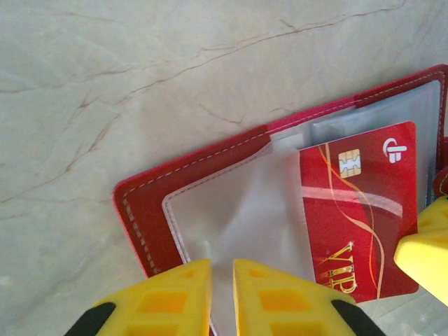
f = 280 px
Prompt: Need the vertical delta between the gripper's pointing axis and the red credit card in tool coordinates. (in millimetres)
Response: 7 mm up.

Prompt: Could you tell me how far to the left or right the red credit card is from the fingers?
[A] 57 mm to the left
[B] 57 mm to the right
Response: [B] 57 mm to the right

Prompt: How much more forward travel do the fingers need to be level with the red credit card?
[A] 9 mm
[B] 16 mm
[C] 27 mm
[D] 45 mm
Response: [C] 27 mm

